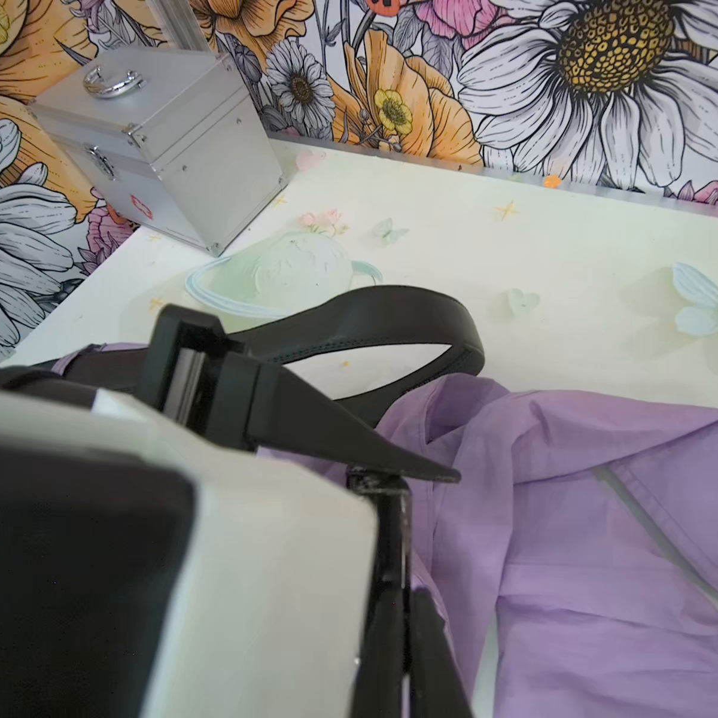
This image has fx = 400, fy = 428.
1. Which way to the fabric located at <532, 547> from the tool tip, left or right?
Right
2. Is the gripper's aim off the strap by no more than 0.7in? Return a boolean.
False
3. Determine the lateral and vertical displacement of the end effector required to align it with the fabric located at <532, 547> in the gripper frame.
3.5in to the right, 5.6in down
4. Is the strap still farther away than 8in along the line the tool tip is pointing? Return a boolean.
False
